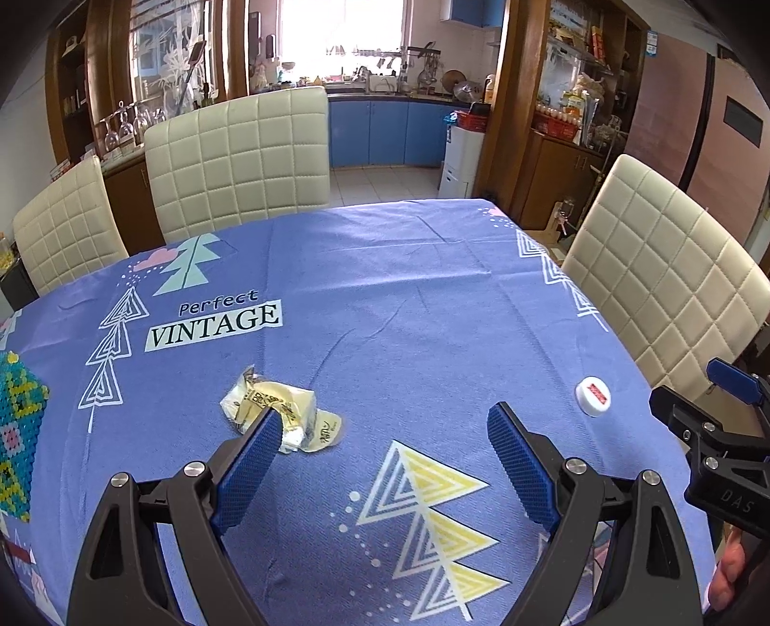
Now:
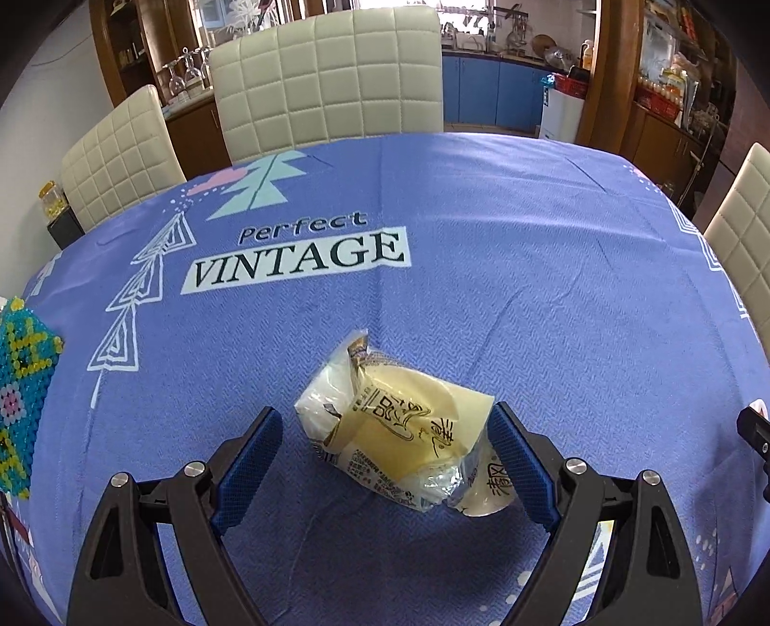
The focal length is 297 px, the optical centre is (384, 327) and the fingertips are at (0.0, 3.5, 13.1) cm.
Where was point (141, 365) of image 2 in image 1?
[124, 400]
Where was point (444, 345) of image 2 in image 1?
[297, 370]
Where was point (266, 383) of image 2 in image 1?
[207, 401]
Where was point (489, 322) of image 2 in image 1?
[324, 355]
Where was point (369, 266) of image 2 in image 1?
[258, 328]
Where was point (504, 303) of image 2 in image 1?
[335, 342]
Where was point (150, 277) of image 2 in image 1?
[118, 339]
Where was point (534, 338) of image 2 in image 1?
[351, 361]
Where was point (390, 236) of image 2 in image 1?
[271, 307]
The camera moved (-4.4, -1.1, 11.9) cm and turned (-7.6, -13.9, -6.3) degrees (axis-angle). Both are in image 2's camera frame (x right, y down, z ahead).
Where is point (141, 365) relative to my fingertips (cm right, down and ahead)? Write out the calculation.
Match in image 1: (124, 400)
Lens distortion: too large to triangulate
Estimated depth ~ 14.9 cm
Right of the camera ~ -16.4 cm
Down from the camera ~ 2.5 cm
From the fingertips = (right, down, depth) - fingertips = (-16.4, 2.5, 14.9) - (0.0, 3.5, 13.1) = (-16.4, -1.0, 1.8) cm
Between the fingers? no
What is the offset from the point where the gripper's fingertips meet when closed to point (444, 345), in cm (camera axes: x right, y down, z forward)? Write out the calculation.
Match in image 1: (297, 370)
Lens distortion: too large to triangulate
Estimated depth ~ 14.2 cm
Right of the camera = (x - centre x) * depth / focal length = (444 - 384) * 14.2 / 297 = 2.9 cm
Down from the camera = (y - centre y) * depth / focal length = (345 - 327) * 14.2 / 297 = 0.9 cm
From the fingertips = (right, down, depth) - fingertips = (2.9, 0.9, 14.2) - (0.0, 3.5, 13.1) = (2.9, -2.6, 1.1) cm
Between the fingers? no
